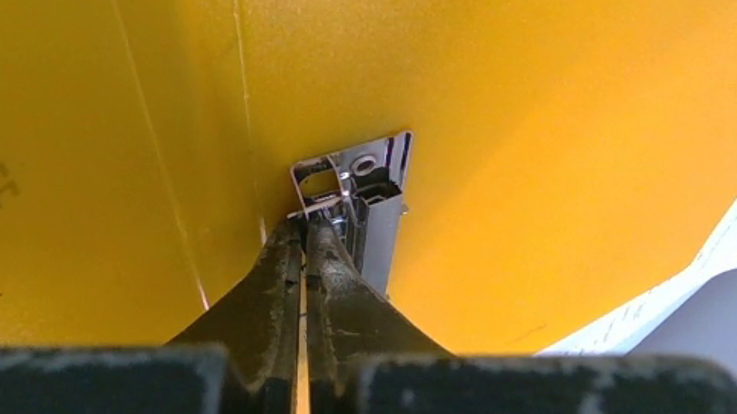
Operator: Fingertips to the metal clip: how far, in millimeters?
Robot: 21mm.
